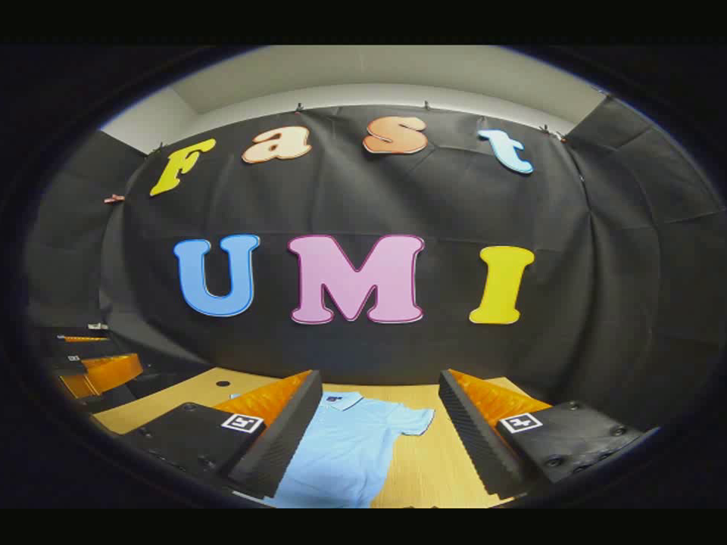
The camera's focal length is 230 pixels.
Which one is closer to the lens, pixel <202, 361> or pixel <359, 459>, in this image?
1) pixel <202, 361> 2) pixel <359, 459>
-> 2
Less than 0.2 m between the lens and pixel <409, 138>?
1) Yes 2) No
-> 2
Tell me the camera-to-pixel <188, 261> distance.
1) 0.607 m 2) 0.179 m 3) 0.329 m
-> 1
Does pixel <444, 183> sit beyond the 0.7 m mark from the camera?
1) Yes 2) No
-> 2
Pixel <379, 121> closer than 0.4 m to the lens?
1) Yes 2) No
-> 2
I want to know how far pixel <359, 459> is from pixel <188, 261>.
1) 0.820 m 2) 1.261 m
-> 1
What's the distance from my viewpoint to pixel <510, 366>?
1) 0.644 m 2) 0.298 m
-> 1
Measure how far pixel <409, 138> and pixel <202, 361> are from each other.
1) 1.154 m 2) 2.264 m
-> 1
